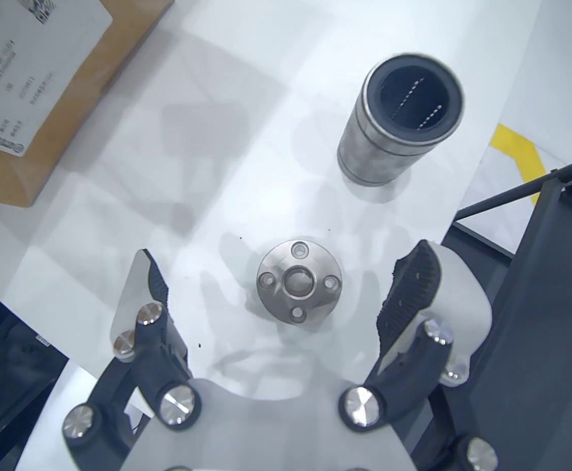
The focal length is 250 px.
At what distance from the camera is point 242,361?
0.590ft

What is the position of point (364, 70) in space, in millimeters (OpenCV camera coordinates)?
(63, -134, 194)

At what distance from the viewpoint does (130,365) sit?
0.079 meters

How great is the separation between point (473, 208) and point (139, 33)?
725 millimetres

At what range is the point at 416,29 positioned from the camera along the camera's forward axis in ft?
0.641

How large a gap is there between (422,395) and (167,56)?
0.933ft

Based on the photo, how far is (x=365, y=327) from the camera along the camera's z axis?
178 millimetres

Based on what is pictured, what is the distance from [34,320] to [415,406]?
28.1 cm

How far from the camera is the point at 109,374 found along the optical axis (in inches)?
3.01

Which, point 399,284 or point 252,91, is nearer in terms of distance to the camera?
point 399,284

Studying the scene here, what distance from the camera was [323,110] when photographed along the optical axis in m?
0.193

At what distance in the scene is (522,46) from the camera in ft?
0.620

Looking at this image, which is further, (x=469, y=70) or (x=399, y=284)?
(x=469, y=70)

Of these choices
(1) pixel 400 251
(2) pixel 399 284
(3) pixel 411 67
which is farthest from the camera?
(1) pixel 400 251

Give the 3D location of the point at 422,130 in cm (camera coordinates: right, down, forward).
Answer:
(6.7, -5.2, 12.0)

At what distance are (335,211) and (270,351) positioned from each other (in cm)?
11.6

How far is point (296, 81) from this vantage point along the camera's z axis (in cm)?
19.7

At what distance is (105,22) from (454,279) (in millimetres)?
283

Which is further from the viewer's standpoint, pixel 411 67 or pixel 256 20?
pixel 256 20

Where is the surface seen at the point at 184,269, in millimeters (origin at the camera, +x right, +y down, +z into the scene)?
(-81, 27, 188)

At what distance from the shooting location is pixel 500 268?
0.717 metres

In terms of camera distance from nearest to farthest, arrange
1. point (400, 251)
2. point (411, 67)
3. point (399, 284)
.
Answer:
point (399, 284) → point (411, 67) → point (400, 251)

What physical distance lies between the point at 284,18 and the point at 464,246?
79.5cm
